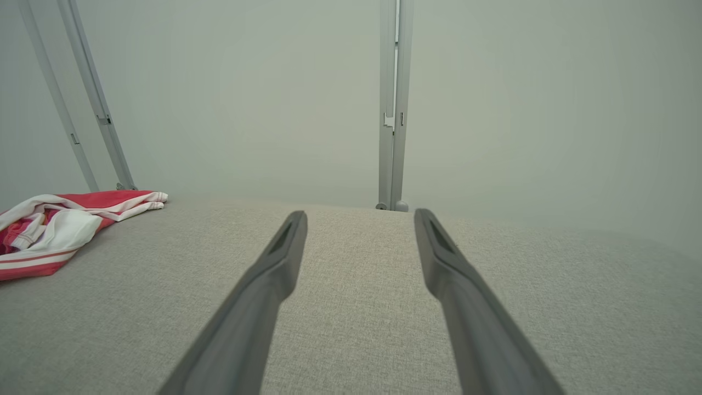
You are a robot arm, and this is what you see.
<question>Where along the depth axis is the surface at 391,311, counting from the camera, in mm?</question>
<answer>Its depth is about 275 millimetres.</answer>
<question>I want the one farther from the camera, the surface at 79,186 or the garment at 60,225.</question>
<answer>Probably the surface at 79,186.</answer>
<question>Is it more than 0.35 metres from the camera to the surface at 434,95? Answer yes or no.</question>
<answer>Yes</answer>
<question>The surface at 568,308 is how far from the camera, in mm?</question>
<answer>The surface at 568,308 sits about 276 millimetres away.</answer>
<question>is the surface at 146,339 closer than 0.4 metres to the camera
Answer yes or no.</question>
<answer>Yes</answer>
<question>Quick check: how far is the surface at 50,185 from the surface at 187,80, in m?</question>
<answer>0.547 metres</answer>
